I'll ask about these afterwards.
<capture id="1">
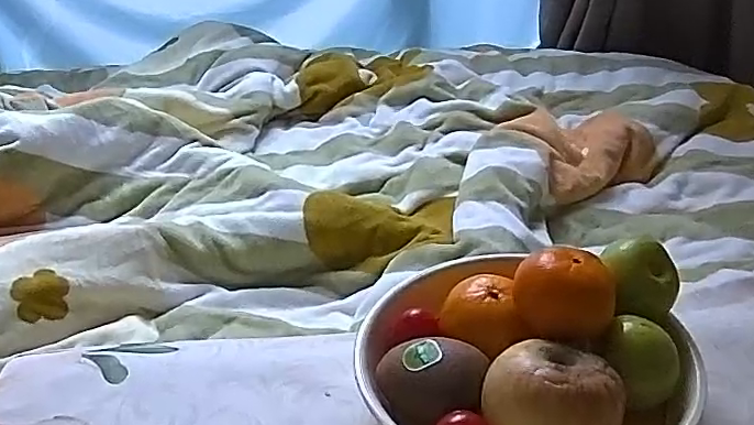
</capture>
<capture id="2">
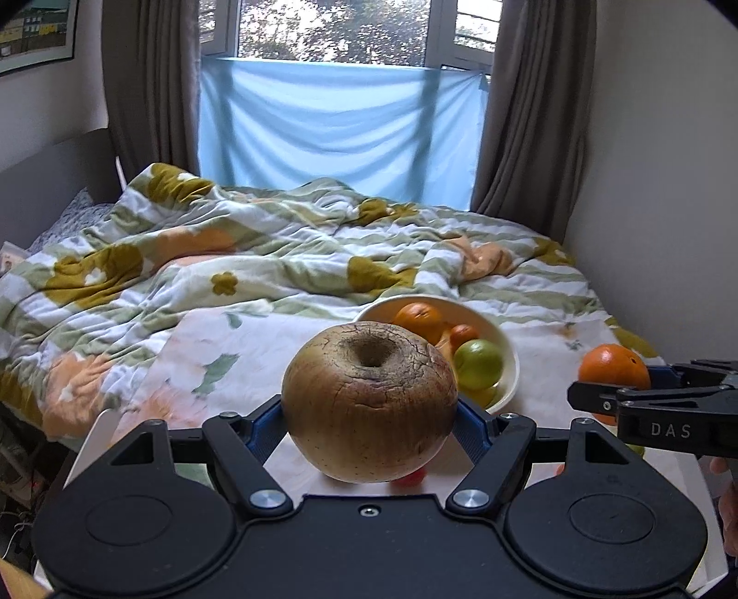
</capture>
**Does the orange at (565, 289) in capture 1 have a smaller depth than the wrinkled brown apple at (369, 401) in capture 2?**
no

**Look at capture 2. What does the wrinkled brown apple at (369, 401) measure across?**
0.064 m

